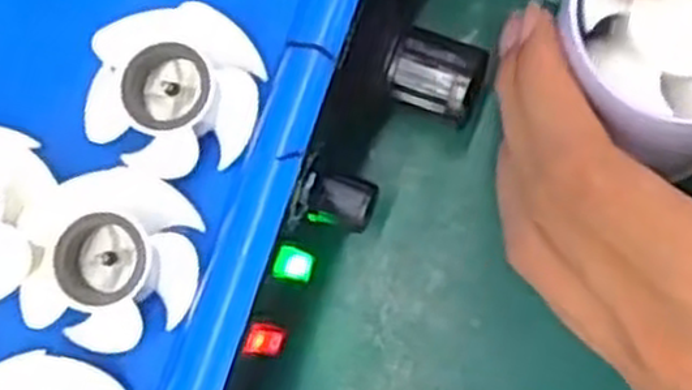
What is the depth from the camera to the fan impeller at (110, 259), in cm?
24.0
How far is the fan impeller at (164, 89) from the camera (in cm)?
24.8
